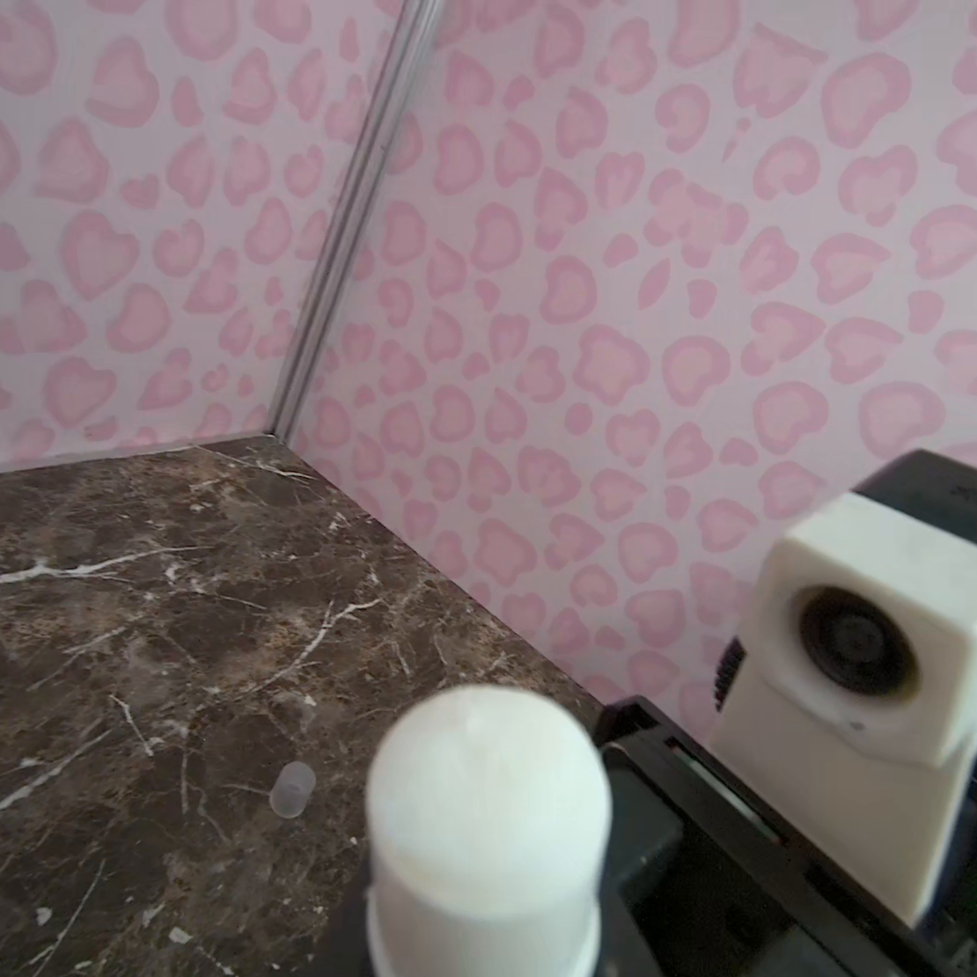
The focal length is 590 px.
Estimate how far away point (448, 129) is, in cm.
71.0
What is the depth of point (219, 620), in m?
0.524
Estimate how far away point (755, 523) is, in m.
0.667
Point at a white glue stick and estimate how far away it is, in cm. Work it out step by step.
Position in the image: (490, 789)
Endpoints: (372, 870), (601, 870)
Apparent span = 601 - 372 = 229 px
Real span ≈ 2.2 cm
Distance = focal length × real span / apparent span = 590 × 2.2 / 229 = 5.7 cm
